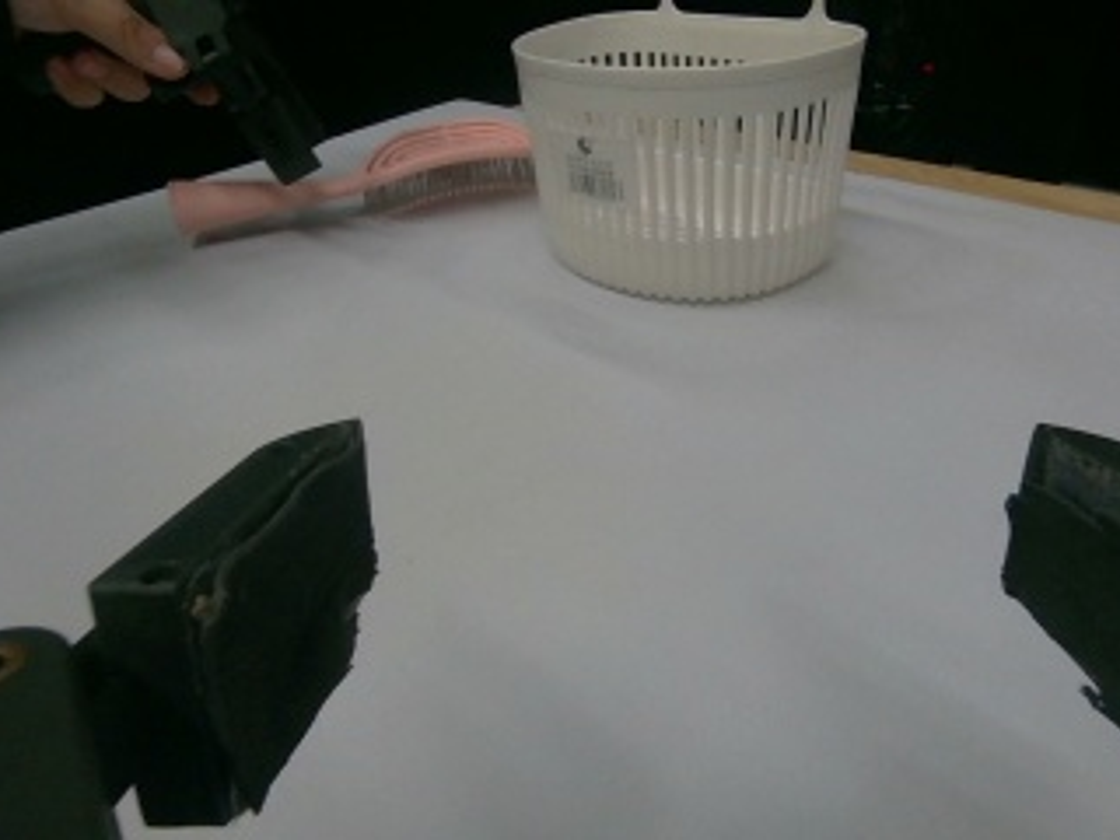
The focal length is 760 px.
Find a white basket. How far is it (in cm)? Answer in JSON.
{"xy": [687, 106], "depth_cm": 28.8}
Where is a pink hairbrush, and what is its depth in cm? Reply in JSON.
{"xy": [449, 159], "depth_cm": 46.4}
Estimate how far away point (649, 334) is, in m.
0.33
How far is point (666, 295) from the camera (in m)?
0.34
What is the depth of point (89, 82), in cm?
37.1
